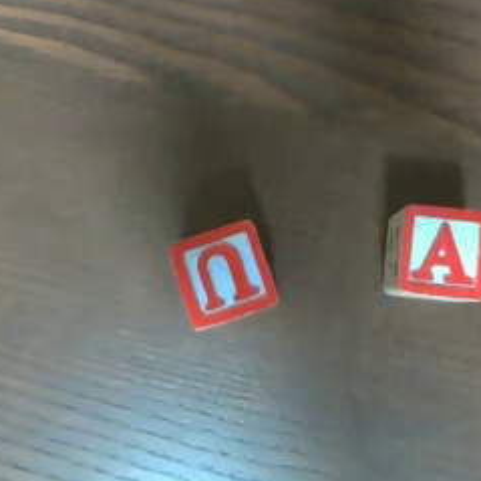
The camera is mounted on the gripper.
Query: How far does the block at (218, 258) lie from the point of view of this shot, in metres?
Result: ~0.218 metres
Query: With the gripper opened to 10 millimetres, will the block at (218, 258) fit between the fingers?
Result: no
